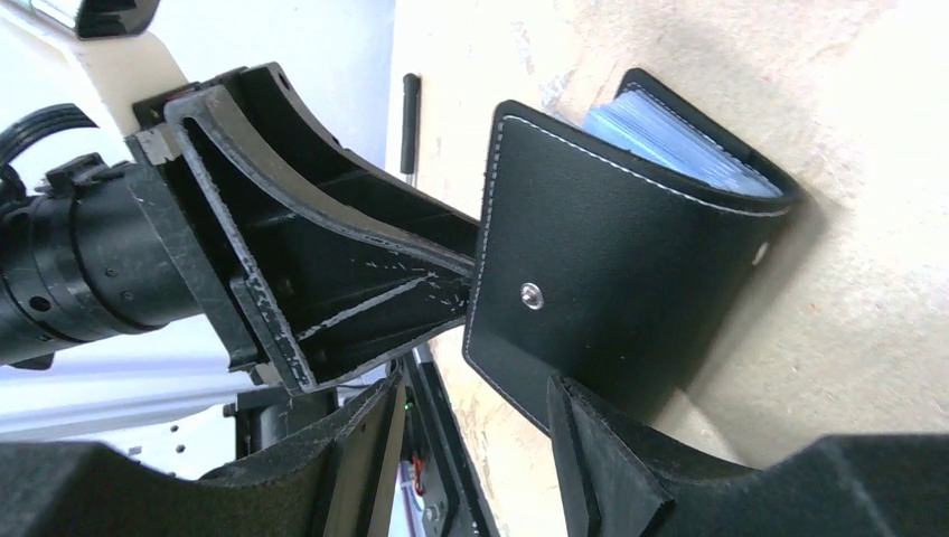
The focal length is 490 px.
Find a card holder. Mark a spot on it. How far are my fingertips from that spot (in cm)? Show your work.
Where the fingertips would meet: at (475, 393), depth ≈ 14.6 cm
Card holder: at (621, 252), depth ≈ 12.0 cm
Forward = object depth - fingertip depth = 12.0 - 14.6 = -2.6 cm
Right of the fingertips ≈ 3.7 cm
Down from the fingertips ≈ -4.1 cm
Straight-line distance = sqrt(forward^2 + right^2 + down^2) = sqrt((-2.6)^2 + 3.7^2 + (-4.1)^2) = 6.1 cm
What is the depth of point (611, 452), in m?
0.08
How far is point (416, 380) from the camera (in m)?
0.45
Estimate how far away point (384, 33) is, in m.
0.50
